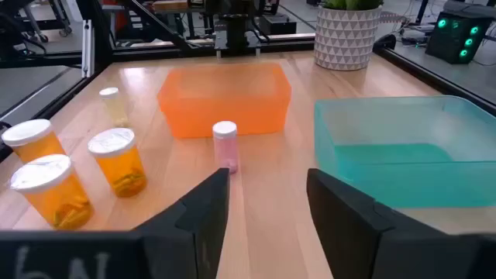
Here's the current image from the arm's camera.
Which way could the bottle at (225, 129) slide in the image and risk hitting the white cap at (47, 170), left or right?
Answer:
left
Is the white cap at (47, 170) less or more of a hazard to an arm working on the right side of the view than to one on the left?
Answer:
less
